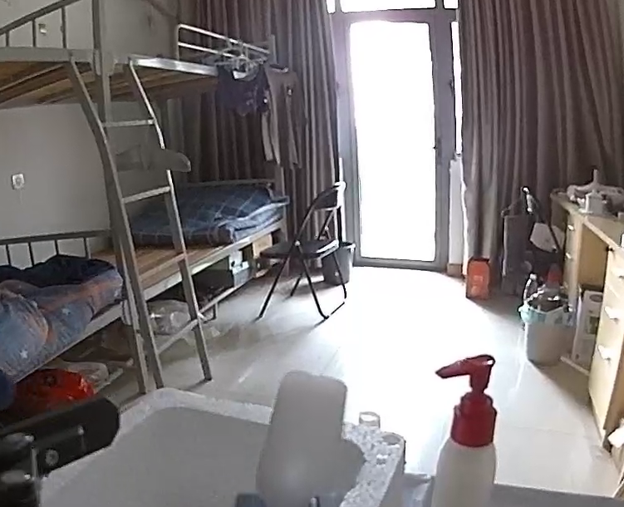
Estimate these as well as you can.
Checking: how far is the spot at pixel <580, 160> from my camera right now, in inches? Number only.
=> 125.9
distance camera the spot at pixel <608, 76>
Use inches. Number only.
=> 117.0
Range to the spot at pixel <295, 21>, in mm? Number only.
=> 3562
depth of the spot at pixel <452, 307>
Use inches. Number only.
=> 121.3
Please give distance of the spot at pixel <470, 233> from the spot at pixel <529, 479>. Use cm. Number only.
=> 221.1
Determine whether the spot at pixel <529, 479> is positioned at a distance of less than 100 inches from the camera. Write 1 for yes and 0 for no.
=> 1
